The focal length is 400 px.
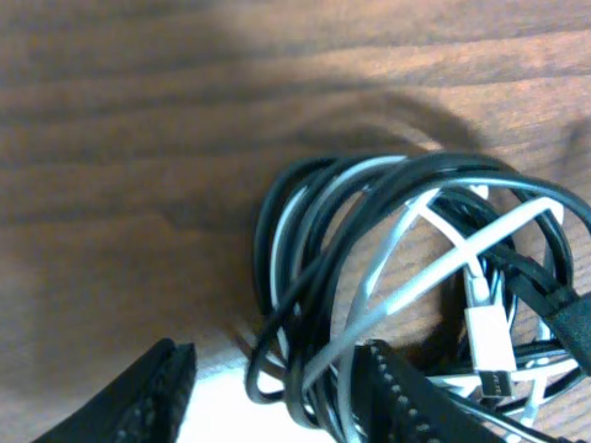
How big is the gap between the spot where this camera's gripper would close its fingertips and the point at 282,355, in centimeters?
2.0

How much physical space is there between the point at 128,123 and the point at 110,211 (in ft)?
0.077

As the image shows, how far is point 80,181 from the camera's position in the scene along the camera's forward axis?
100mm

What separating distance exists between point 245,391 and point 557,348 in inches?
3.40

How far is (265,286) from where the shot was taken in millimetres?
108

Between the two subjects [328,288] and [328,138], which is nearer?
[328,288]

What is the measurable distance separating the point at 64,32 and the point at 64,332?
0.077 meters

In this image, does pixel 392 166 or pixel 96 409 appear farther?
pixel 392 166

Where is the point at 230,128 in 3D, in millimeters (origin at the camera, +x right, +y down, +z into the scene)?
(-18, -26, 110)

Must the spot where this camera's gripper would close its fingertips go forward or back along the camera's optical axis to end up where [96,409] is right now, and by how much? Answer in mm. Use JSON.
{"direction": "back", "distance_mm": 36}

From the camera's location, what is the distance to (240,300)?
0.112 meters

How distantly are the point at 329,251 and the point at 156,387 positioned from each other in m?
0.045

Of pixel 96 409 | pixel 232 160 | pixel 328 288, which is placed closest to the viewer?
pixel 96 409

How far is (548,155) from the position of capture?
13.7 cm

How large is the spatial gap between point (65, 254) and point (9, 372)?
0.110 feet

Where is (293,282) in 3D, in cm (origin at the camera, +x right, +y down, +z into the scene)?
(-0.1, 1.4, 9.5)

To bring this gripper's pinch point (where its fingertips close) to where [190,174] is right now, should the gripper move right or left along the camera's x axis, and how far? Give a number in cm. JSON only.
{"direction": "left", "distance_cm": 2.2}

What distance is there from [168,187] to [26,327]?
0.168 ft

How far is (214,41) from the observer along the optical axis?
0.107 metres

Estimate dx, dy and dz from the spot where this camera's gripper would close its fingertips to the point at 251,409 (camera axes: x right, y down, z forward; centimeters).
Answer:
(-0.6, 2.1, 2.0)

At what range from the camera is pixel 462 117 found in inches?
5.04

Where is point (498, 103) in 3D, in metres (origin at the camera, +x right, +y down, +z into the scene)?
(0.065, -0.038, 0.131)

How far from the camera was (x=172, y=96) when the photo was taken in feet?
0.345

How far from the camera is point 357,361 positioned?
10.1 cm

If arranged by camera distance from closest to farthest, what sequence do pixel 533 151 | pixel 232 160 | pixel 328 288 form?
pixel 328 288
pixel 232 160
pixel 533 151

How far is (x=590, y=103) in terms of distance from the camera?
0.462 ft

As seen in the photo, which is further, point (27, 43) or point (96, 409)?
point (27, 43)
